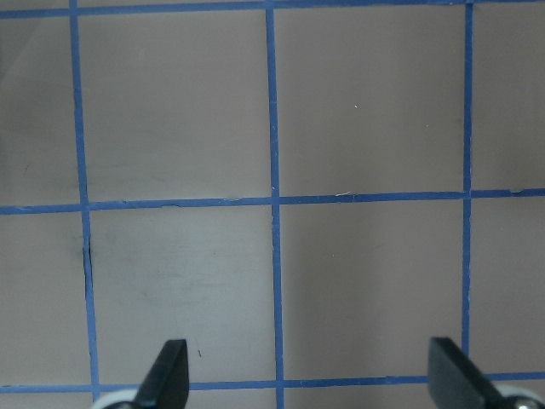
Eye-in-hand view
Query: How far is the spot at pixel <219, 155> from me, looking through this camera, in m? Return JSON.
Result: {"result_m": 0.491}
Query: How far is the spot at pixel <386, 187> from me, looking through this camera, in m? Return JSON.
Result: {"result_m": 0.493}
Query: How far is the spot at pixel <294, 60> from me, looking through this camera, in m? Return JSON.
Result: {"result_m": 0.482}
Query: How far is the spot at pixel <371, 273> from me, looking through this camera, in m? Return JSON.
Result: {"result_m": 0.500}
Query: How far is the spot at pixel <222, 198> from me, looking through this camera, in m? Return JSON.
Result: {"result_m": 0.494}
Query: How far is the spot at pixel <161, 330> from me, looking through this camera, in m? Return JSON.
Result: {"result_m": 0.506}
